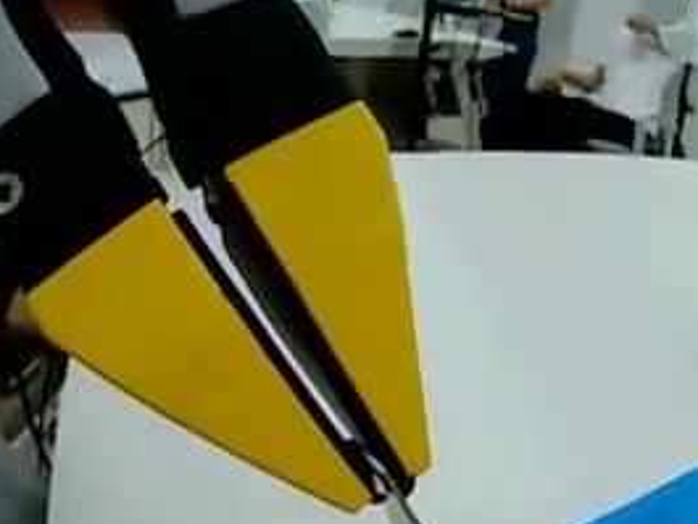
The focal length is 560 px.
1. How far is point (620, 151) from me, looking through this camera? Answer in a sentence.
In camera coordinates, point (620, 151) has a depth of 2015 millimetres.
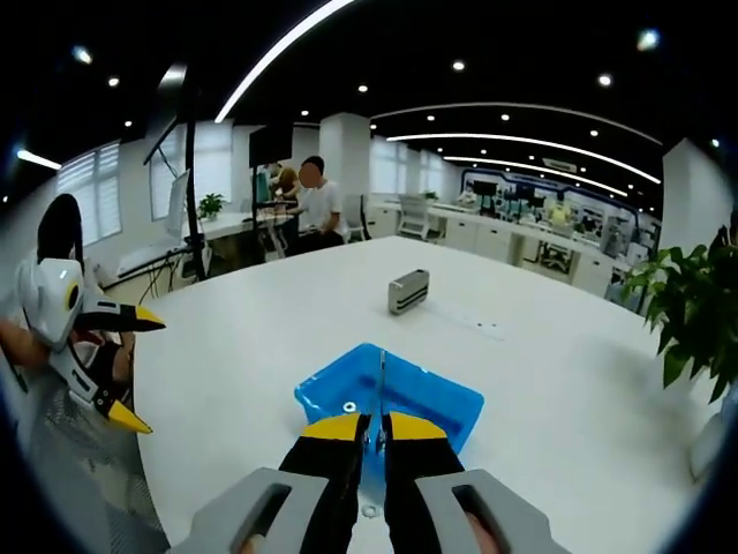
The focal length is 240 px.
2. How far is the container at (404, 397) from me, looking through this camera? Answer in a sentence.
In camera coordinates, the container at (404, 397) has a depth of 283 millimetres.
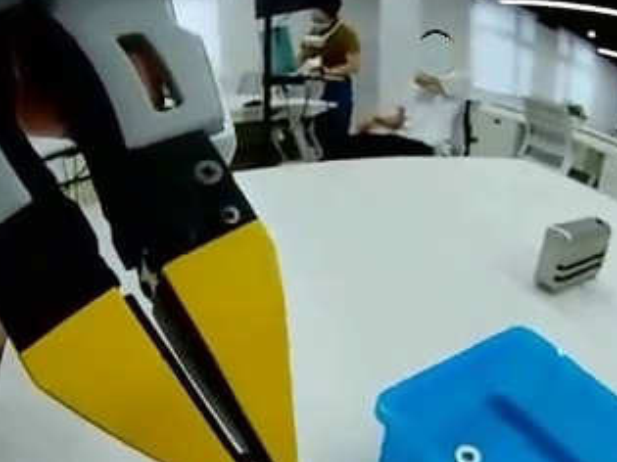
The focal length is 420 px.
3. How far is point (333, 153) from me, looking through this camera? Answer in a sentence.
In camera coordinates, point (333, 153) has a depth of 2521 millimetres.
